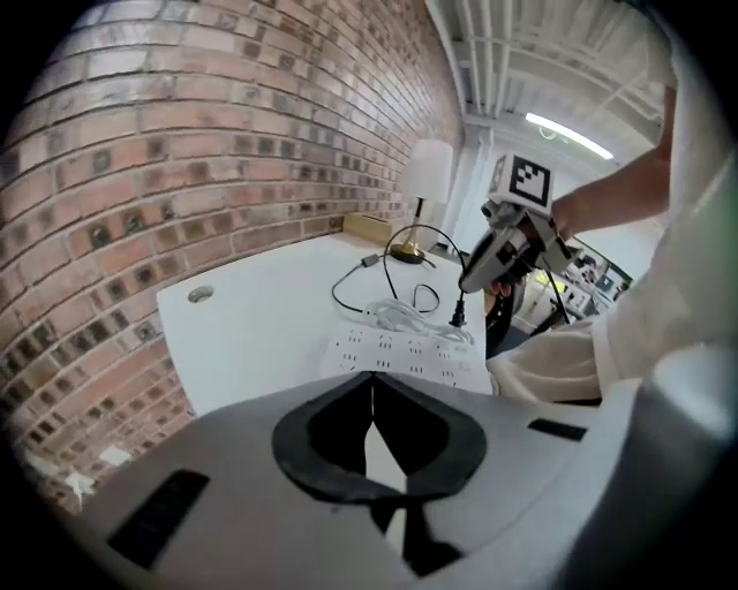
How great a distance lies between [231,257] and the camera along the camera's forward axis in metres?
0.377

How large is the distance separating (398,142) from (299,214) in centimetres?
74.8

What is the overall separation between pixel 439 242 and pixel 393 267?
11.772 ft

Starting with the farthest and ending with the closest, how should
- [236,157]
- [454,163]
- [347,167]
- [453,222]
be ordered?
[453,222] > [454,163] > [347,167] > [236,157]

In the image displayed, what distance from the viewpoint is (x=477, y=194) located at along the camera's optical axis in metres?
2.699

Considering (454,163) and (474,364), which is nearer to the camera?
(474,364)

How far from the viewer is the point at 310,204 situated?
0.537m

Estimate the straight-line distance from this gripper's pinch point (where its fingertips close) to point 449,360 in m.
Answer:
0.161

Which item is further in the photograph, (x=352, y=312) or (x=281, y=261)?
(x=281, y=261)

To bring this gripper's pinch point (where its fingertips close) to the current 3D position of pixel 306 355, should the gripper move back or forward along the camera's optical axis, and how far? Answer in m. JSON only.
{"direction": "forward", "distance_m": 0.112}

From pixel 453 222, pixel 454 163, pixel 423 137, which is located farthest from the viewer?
pixel 453 222

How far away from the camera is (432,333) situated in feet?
0.877

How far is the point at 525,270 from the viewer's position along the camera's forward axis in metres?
0.195

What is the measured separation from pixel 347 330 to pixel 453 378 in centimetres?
15.9

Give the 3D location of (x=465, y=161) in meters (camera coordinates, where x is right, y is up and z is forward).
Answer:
(1.834, 2.419, 2.673)

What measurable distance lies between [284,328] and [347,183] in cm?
62.4

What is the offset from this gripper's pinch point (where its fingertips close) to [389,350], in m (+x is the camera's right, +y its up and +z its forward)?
(0.018, -0.031, 0.113)

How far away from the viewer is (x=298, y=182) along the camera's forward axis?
45.6 cm

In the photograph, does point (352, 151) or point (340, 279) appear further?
point (352, 151)

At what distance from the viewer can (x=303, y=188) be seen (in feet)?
1.584

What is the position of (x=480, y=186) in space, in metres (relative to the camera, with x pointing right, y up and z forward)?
(2.023, 1.862, 2.616)

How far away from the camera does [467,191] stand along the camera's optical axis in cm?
280.3

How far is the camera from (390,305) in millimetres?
278

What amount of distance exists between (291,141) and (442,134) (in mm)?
1749

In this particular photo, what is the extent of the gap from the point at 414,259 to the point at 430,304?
222 mm

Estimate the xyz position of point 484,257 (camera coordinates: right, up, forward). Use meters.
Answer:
(0.149, 0.039, 0.200)

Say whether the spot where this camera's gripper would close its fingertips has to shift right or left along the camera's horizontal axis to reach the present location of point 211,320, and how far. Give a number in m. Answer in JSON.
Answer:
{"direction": "left", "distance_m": 0.268}
